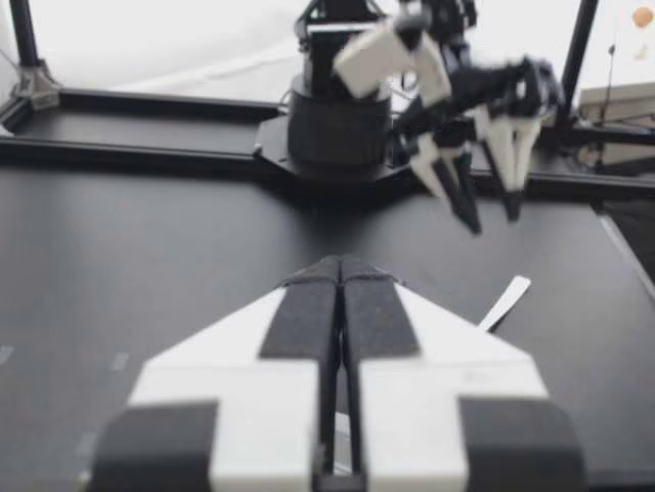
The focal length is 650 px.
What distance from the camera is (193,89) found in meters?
0.984

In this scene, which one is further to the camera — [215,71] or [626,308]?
[215,71]

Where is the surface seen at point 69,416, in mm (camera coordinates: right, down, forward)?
(-190, 119, 445)

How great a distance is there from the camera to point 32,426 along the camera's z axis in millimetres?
436

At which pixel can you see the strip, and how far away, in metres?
[507,301], 0.582 metres

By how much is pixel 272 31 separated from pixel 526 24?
1.350ft

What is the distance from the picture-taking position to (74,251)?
0.604 meters

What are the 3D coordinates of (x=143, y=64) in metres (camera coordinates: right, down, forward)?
(-0.320, -0.280, 1.022)

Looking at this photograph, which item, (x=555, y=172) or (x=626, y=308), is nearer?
(x=626, y=308)

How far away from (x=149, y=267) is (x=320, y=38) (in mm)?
277

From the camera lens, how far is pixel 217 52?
1054mm

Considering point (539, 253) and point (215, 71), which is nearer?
point (539, 253)

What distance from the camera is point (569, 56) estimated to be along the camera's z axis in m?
0.858

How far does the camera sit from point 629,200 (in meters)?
0.765

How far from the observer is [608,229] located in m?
0.697

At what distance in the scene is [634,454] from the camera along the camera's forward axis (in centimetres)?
44.7

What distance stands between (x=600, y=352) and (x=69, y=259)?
470mm

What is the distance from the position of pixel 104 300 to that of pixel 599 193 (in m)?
0.549
